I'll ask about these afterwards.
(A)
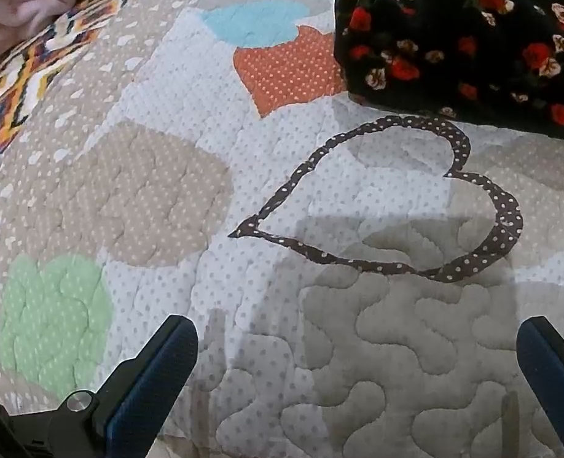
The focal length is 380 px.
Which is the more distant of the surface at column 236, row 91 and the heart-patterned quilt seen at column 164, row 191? I'd go with the surface at column 236, row 91.
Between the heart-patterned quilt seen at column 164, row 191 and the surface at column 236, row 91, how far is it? It's about 3.3 inches.
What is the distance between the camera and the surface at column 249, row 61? Depth: 9.6 inches.
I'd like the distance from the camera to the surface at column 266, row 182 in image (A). The camera is 7.2 inches from the surface at column 266, row 182 in image (A).
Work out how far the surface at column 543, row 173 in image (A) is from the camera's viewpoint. Looks like 6.4 inches.
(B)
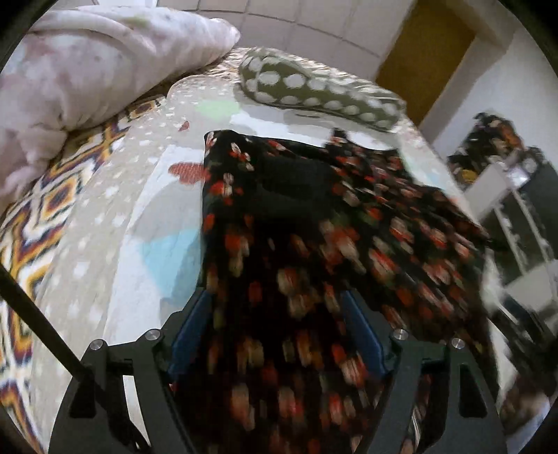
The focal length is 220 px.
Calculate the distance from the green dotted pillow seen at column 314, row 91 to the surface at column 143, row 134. The distance is about 13.1 inches.
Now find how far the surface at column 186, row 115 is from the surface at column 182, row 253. Approximately 10.3 inches.
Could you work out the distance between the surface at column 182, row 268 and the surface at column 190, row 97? Roughly 14.2 inches in a straight line.
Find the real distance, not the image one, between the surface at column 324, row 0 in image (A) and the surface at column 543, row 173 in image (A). 9.4 inches
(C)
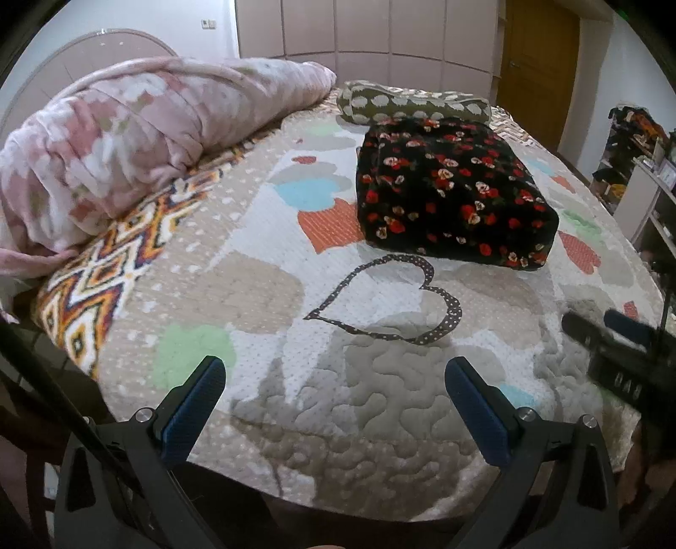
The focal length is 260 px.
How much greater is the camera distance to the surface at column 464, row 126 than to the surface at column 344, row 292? About 2.7 inches further away.
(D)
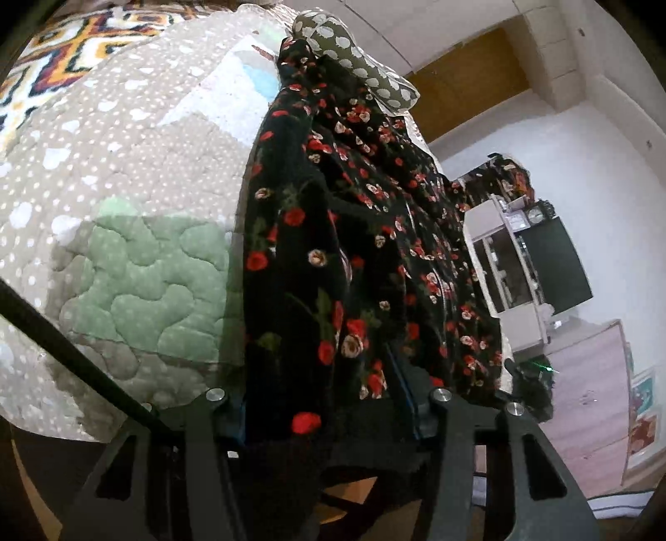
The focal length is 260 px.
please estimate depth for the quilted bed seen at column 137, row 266 Estimated at 3.1 inches.
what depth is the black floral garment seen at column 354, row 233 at Somewhere near 6.6 inches.
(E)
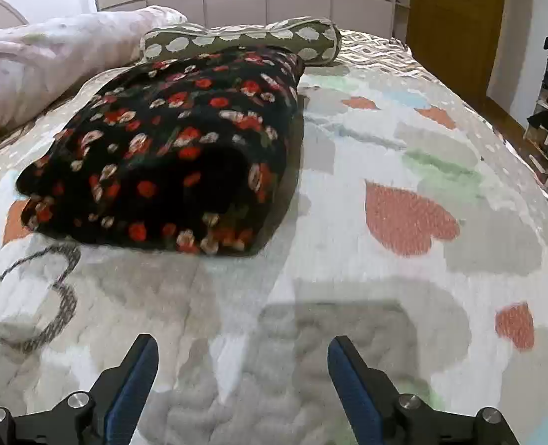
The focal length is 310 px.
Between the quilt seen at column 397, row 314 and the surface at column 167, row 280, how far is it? Best guess: 6.0 inches.
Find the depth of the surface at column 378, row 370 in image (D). Looks like 6.3 inches.
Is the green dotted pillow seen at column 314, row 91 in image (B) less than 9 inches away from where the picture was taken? No.
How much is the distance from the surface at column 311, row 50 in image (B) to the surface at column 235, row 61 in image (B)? It comes to 51.3 inches.
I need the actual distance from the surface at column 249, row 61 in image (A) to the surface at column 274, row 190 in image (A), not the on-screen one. roughly 4.6 inches
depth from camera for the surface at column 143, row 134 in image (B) I'd estimate 9.9 inches.
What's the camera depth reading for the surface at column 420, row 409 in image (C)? Somewhere near 6.0 inches.
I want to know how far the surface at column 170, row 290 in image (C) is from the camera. Depth: 9.0 inches.
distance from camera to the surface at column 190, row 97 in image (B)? 13.5 inches, roughly.
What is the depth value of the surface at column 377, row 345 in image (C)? 7.5 inches.
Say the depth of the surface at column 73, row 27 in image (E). It's about 19.6 inches away.
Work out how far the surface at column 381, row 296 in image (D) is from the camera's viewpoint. Its depth is about 6.8 inches.
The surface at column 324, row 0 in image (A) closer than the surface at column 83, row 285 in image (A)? No.
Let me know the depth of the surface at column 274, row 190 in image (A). Approximately 7.0 inches.
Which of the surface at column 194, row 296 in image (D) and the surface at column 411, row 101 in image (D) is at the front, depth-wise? Going with the surface at column 194, row 296 in image (D).
